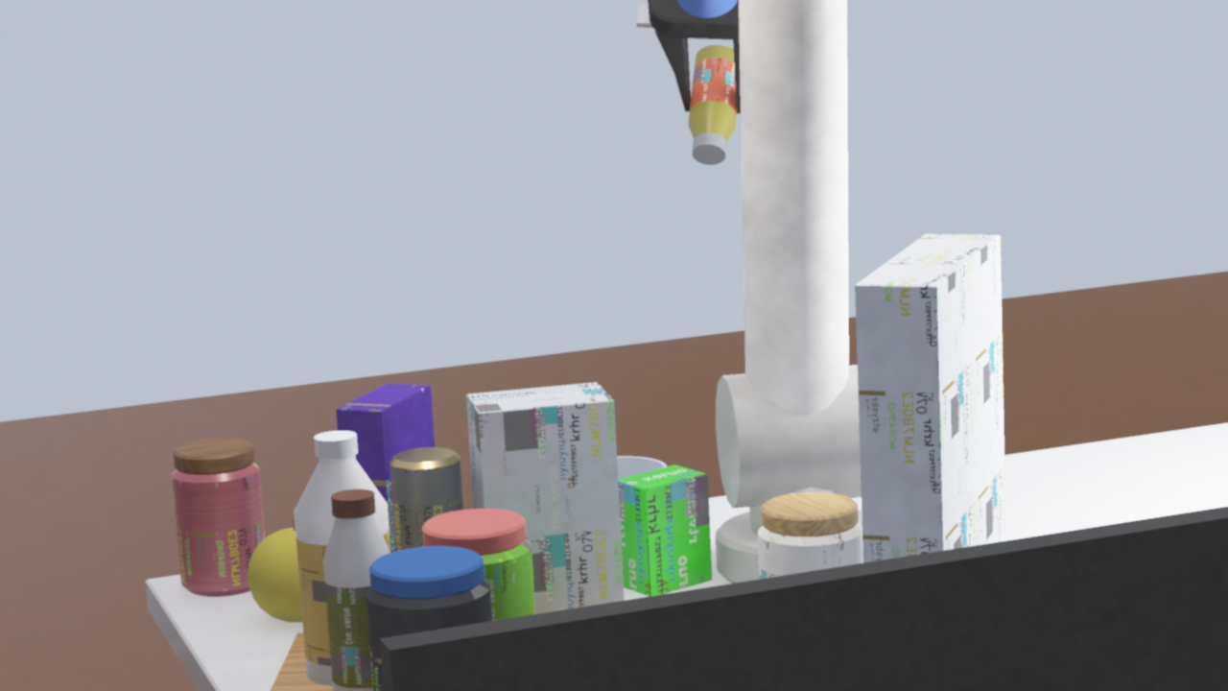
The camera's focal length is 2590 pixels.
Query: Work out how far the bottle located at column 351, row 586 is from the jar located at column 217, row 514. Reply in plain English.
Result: Roughly 0.31 metres in a straight line.
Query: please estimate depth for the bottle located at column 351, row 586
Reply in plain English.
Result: About 1.77 metres.
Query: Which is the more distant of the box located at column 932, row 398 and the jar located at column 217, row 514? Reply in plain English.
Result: My answer is the jar.
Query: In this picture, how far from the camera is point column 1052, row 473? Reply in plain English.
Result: The depth is 2.31 metres.
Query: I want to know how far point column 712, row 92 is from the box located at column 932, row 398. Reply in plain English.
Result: Best guess: 0.68 metres.
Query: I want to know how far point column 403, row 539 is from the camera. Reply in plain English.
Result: Its depth is about 1.93 metres.
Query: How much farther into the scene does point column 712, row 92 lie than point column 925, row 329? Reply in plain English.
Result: Approximately 0.62 metres.
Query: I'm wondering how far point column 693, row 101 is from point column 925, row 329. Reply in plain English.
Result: Around 0.67 metres.
